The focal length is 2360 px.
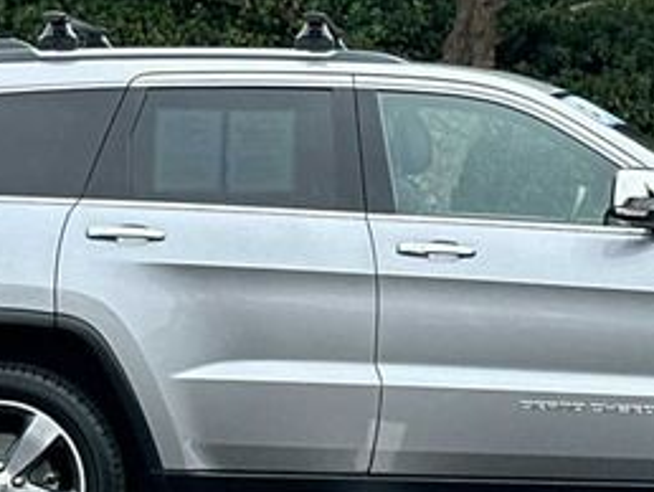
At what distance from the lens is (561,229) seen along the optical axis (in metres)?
7.99

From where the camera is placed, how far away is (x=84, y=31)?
8989 mm

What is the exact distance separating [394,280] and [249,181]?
2.10 feet

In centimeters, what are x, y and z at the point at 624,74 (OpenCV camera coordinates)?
(192, -110, 1519)

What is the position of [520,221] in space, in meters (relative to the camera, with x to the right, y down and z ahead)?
(0.66, -0.08, 8.02)

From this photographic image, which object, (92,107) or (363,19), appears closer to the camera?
(92,107)

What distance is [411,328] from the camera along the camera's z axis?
796cm

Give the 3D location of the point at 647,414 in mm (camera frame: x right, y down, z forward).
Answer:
(1078, 566, 7893)

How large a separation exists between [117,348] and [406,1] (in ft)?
25.6

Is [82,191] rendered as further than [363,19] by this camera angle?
No

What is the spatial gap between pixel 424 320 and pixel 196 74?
121 centimetres

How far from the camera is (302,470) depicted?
26.4ft

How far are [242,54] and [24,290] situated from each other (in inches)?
45.2

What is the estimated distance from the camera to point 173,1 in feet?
51.0

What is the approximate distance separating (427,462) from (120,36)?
7.77 meters

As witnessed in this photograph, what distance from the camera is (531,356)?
7920mm

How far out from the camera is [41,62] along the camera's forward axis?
8480 mm

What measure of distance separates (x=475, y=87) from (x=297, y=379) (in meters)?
1.20

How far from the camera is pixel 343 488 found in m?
8.05

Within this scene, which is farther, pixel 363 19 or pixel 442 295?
pixel 363 19

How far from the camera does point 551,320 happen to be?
792 cm
